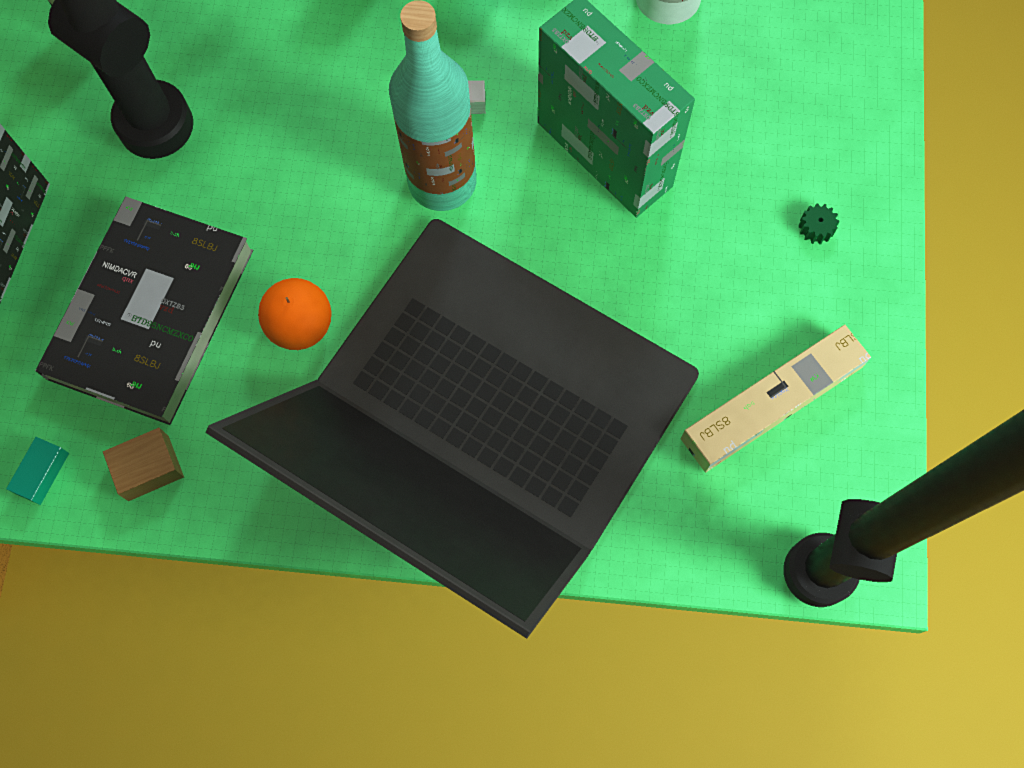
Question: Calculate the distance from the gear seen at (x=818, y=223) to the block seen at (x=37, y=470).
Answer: The block seen at (x=37, y=470) lies at a distance from the gear seen at (x=818, y=223) of about 0.84m.

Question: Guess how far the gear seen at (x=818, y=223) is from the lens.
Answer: From the viewpoint of this photo, the gear seen at (x=818, y=223) is 1.25m away.

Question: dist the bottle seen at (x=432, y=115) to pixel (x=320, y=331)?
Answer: The real-world distance between the bottle seen at (x=432, y=115) and pixel (x=320, y=331) is approximately 0.25m.

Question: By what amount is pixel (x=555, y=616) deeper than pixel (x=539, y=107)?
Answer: The camera's distance to pixel (x=555, y=616) is greater than its distance to pixel (x=539, y=107) by 0.73m.

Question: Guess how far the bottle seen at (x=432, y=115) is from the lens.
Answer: The scene depth at the bottle seen at (x=432, y=115) is 1.10m.

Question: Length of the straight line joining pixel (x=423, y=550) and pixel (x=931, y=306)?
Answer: The 3D distance between pixel (x=423, y=550) and pixel (x=931, y=306) comes to 1.47m.

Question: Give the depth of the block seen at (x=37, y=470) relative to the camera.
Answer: The distance from the camera to the block seen at (x=37, y=470) is 1.18m.

